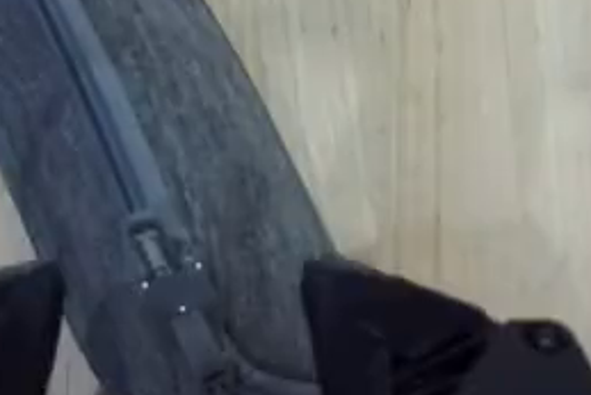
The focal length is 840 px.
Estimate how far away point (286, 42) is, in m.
0.301
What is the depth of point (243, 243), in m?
0.214
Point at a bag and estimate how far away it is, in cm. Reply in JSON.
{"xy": [163, 202], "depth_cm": 19.7}
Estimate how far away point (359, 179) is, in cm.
28.6
